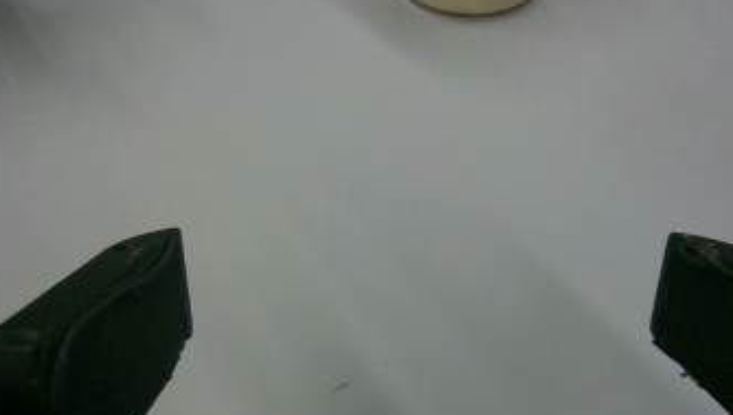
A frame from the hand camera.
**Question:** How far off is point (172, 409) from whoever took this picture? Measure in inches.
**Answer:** 7in

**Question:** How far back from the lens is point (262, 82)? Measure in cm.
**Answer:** 27cm

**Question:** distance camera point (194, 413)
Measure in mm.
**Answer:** 168mm

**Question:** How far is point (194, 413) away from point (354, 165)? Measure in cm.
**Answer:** 13cm

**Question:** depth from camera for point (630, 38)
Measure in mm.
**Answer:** 283mm

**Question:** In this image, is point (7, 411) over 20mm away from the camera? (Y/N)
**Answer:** Y

